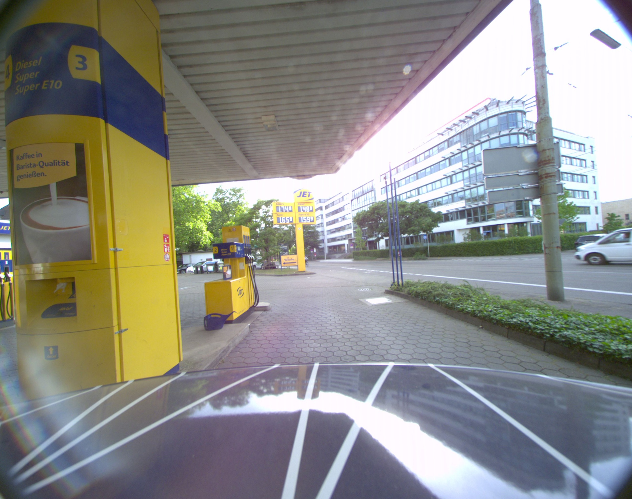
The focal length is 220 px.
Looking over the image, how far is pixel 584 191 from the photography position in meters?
43.2

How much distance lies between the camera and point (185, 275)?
27.4m

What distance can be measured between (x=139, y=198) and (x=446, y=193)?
44.1 meters

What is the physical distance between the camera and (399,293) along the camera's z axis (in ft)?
25.8

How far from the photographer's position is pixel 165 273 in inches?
101

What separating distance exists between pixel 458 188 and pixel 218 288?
41.7m

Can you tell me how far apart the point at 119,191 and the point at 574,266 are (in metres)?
20.8

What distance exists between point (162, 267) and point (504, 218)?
40.4 metres

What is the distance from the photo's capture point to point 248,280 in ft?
18.8

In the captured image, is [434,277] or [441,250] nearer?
[434,277]

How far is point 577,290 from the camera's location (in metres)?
7.85

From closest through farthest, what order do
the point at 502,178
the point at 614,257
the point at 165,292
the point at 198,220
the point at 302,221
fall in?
the point at 165,292, the point at 502,178, the point at 614,257, the point at 302,221, the point at 198,220

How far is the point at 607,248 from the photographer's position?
40.0ft

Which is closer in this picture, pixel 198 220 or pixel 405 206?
pixel 405 206

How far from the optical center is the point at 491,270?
1437 cm

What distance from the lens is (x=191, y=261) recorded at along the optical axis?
1408 inches

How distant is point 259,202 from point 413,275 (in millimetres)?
18899

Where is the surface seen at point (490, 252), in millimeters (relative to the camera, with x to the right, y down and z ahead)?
(19807, 38, 25312)

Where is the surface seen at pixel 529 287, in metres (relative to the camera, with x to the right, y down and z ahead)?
(8.45, 1.42, 8.82)

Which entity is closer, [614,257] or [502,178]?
[502,178]

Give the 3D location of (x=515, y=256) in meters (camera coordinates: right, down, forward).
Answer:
(20.55, 0.49, 23.06)

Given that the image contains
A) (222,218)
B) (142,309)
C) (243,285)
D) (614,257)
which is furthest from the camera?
(222,218)

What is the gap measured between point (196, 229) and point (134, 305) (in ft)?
134
